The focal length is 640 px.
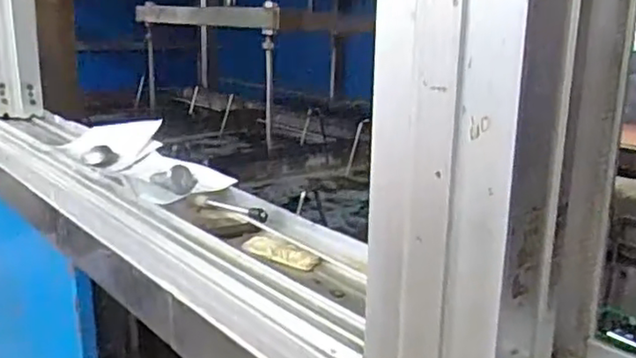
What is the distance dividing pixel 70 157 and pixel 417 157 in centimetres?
54.3

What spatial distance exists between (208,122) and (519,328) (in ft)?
8.239

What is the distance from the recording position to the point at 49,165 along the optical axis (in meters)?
0.728

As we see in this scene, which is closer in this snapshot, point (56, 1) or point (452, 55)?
point (452, 55)

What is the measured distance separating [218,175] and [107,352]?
3.112ft

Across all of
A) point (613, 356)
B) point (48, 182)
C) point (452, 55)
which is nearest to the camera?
point (452, 55)

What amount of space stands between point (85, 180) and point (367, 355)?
43.3 cm

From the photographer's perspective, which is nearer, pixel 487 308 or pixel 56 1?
pixel 487 308

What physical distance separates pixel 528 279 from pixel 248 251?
0.240 m

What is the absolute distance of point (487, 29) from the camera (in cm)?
24.8

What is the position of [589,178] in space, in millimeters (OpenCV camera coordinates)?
(134, 0, 313)

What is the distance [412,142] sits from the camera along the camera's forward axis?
0.284 meters

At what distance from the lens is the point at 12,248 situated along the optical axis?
905 millimetres

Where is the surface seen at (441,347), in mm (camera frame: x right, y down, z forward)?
(57, 77, 290)

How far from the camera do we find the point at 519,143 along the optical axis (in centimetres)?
25.0

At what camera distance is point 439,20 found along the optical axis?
262 mm

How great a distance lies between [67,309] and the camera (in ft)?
2.394

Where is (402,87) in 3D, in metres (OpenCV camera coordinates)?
(0.038, -0.041, 0.285)

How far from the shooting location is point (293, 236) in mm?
501

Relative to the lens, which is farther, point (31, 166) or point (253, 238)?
point (31, 166)

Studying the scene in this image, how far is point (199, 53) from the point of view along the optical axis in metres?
2.555

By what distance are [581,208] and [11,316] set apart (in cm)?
93.3

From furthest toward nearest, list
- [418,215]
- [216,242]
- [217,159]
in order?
[217,159], [216,242], [418,215]
